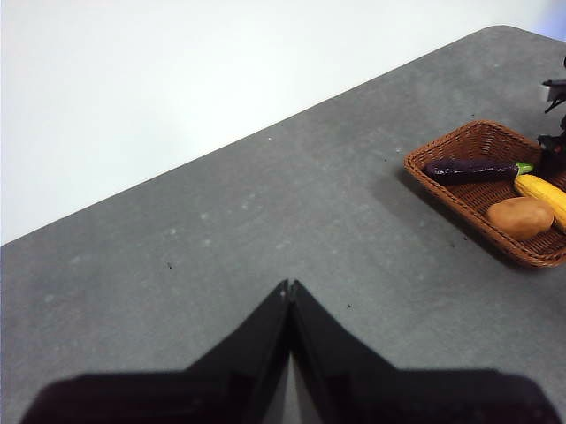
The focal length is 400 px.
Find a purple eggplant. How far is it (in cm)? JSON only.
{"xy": [469, 170], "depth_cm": 67.0}
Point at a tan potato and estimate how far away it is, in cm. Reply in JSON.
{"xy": [521, 218], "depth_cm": 56.2}
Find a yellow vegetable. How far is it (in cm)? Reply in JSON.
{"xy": [544, 193], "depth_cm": 61.4}
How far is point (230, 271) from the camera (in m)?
0.674
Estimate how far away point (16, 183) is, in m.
0.777
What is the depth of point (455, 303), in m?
0.557
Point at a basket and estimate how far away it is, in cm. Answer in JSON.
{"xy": [473, 142], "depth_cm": 74.6}
